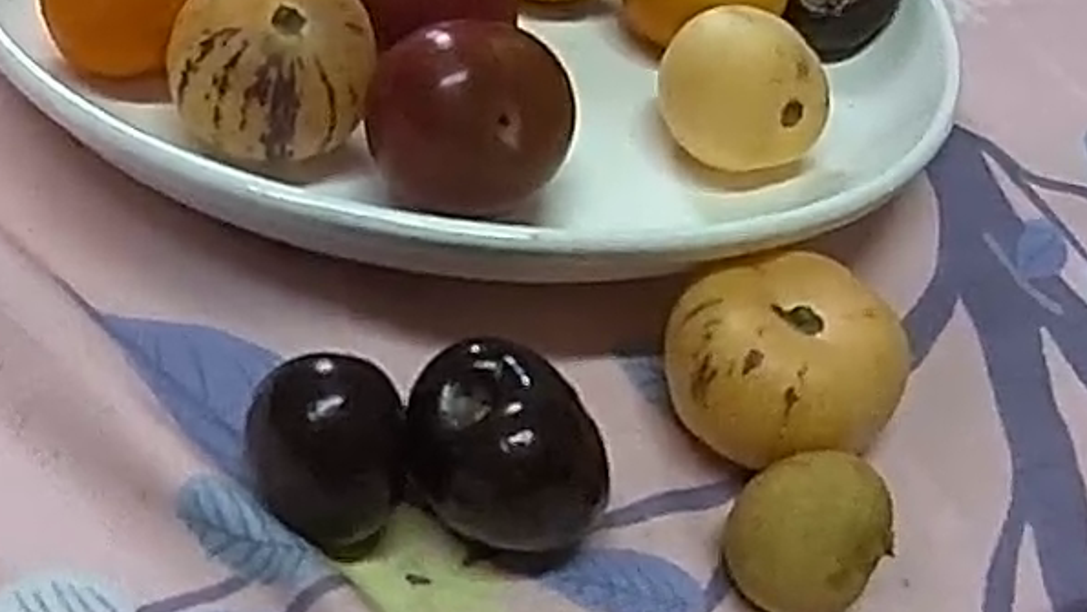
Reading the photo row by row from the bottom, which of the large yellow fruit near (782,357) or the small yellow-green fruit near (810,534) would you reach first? The small yellow-green fruit
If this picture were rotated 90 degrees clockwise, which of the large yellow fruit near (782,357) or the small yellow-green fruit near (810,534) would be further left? The small yellow-green fruit
